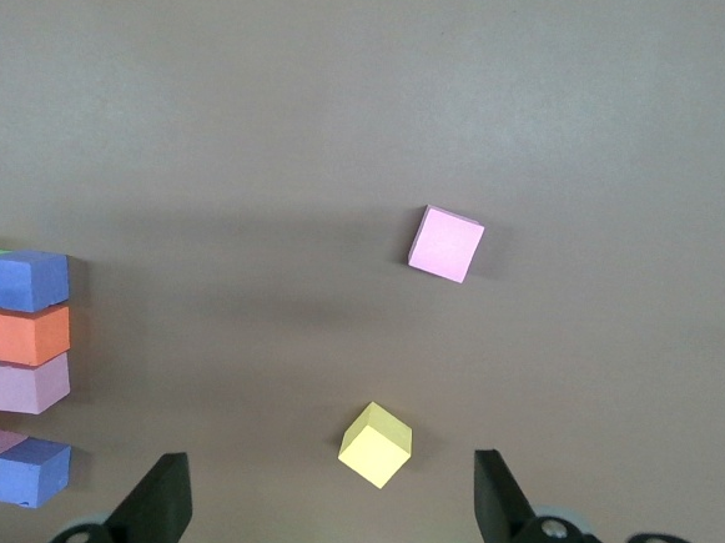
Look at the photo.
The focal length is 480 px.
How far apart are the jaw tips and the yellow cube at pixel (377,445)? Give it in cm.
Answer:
41 cm
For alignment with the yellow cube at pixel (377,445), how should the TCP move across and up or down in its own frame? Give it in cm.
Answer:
right by 3 cm; down by 17 cm
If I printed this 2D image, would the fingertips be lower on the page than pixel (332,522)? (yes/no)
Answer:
no
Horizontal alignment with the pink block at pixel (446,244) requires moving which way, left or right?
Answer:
right
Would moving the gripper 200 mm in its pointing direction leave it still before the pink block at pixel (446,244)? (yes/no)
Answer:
yes
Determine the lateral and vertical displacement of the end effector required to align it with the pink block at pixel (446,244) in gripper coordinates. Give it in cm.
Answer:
right by 10 cm; up by 6 cm
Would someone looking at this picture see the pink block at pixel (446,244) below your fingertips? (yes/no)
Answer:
no
